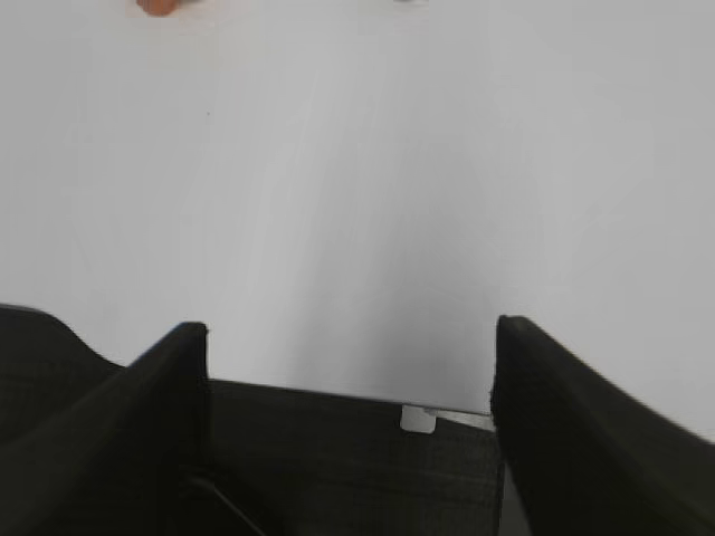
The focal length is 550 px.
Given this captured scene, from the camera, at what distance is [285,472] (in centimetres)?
89.7

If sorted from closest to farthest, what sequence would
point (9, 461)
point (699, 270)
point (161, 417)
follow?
point (9, 461)
point (161, 417)
point (699, 270)

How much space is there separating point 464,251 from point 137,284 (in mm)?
178

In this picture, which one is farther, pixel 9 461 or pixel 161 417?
pixel 161 417

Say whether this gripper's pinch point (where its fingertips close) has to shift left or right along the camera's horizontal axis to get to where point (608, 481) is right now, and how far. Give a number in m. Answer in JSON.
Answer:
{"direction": "right", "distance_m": 0.034}

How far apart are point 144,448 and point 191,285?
214 mm

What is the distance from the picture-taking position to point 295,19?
0.35 meters

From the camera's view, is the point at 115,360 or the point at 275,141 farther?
the point at 275,141

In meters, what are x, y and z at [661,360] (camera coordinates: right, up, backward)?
(0.164, -0.061, -0.300)

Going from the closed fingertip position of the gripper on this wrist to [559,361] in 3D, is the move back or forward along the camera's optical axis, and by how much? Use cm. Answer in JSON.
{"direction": "back", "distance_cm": 2.4}

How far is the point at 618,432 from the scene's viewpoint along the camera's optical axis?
76mm

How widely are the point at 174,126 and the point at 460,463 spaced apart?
0.77 meters

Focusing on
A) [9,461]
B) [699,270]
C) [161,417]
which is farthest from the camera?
[699,270]

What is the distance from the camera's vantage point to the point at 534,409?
3.87 inches

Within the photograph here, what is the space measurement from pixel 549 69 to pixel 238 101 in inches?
7.73

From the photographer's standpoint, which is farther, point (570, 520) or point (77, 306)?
point (77, 306)

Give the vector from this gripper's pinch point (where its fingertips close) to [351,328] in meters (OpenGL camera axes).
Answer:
(-0.004, -0.018, -0.172)

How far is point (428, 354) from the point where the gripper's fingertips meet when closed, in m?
0.18

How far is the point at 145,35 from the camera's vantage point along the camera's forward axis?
1.108 ft

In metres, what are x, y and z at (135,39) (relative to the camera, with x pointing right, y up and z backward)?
(-0.137, 0.127, -0.336)

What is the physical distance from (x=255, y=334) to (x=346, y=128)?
133mm

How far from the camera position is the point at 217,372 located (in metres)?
0.28

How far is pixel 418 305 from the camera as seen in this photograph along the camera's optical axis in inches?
11.79

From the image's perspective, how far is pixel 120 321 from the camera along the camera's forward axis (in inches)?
11.21

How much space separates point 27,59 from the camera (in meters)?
0.33

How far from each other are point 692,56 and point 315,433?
2.460ft

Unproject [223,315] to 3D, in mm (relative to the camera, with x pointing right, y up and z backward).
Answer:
(-72, -36, -290)
